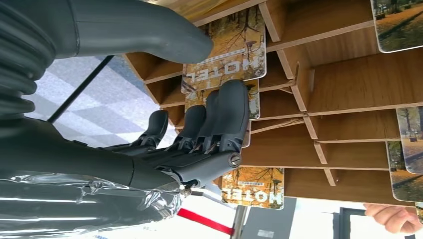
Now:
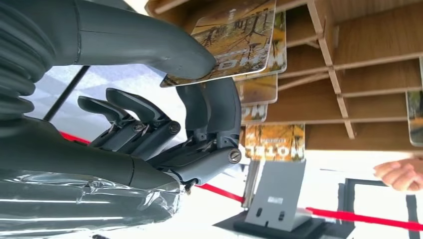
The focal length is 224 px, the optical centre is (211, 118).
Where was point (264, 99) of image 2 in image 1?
hidden
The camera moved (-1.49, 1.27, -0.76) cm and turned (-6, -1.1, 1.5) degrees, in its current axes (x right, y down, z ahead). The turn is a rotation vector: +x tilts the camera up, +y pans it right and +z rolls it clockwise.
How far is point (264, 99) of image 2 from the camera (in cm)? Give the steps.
Same point in image 1: hidden, so can't triangulate
Depth by eye ≈ 13.5 cm
